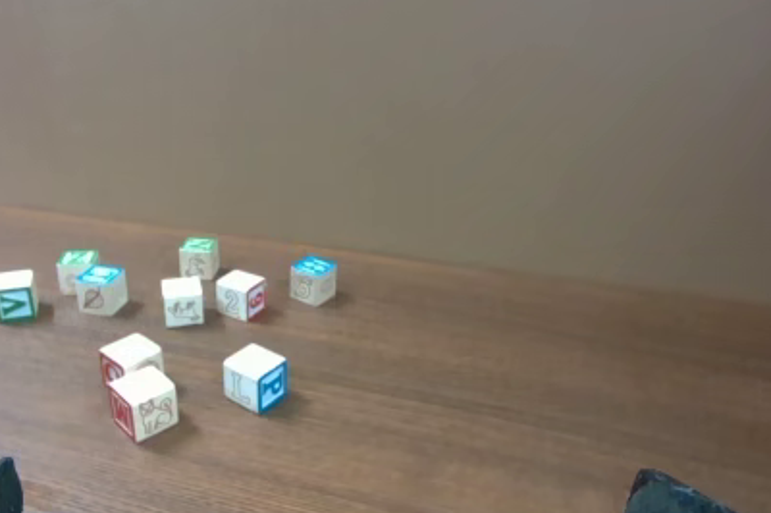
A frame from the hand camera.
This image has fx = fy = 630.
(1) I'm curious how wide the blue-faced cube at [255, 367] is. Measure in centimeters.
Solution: 4.1
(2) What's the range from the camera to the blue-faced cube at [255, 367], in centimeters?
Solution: 39.9
